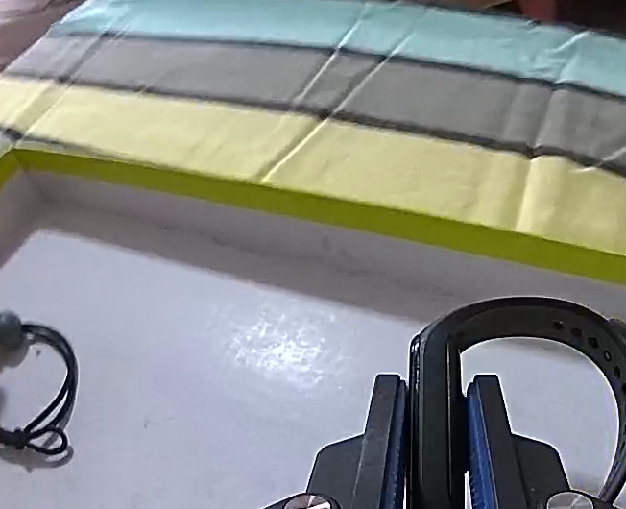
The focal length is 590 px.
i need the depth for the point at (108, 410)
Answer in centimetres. It's about 18.6 cm away.
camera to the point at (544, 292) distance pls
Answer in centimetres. Roughly 16.9 cm from the viewpoint.
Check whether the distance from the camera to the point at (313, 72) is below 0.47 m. Yes
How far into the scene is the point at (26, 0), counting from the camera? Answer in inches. I'd say 22.7 in.
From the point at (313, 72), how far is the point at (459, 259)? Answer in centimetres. Estimated: 15.6 cm.
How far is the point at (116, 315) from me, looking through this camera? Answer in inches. Estimated at 8.3 in.
